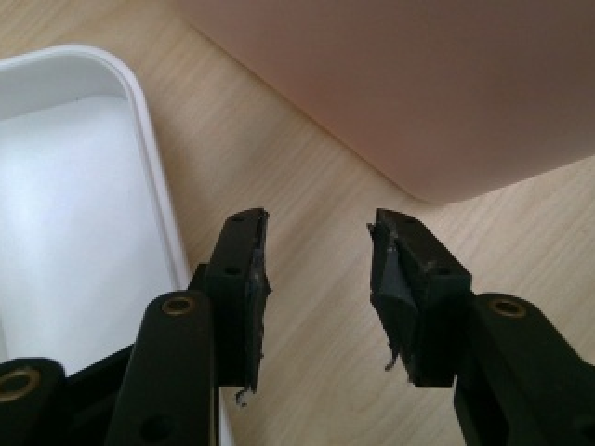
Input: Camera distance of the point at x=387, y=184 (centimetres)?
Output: Estimated at 16.2 centimetres.
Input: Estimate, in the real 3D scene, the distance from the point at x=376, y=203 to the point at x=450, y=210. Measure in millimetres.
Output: Straight line: 30 millimetres.
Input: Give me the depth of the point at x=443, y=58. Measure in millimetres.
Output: Around 84 millimetres.
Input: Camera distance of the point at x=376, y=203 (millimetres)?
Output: The depth is 161 millimetres.
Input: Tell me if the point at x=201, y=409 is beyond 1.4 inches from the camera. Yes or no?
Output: Yes
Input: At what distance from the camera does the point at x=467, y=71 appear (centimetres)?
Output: Its depth is about 8.3 centimetres.
